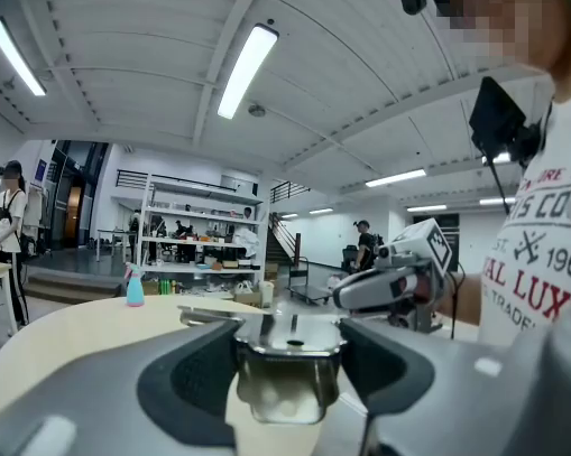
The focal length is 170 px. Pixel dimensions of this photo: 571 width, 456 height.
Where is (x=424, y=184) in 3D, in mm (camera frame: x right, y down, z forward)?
(3731, -1218, 3776)

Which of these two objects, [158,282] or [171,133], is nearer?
[158,282]

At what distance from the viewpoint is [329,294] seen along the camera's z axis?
3284mm

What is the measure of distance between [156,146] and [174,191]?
40.46 inches

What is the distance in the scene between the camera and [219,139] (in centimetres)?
288.1

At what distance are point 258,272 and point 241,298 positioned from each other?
2.443ft

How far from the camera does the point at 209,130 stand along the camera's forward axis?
101.93 inches

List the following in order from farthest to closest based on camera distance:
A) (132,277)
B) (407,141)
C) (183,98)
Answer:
(407,141) → (183,98) → (132,277)

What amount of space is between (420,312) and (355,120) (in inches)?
108.97

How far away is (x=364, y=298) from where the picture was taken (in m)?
0.17

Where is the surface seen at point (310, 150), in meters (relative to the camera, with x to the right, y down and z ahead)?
(0.478, -1.504, 3.126)

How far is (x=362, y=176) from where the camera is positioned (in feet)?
13.37

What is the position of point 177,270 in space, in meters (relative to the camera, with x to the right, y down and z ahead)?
(-1.582, 0.614, 2.185)

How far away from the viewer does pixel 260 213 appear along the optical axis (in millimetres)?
3336

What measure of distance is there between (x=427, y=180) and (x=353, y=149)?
2.41 metres

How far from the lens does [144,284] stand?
1.88 metres

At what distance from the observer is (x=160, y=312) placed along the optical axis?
602 millimetres

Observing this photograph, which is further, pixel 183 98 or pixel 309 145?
pixel 309 145

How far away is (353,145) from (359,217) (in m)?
3.27

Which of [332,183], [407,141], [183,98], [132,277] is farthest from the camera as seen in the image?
[332,183]

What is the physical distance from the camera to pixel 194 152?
291.8cm

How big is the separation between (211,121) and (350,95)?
6.792 ft

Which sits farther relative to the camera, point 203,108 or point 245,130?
point 245,130
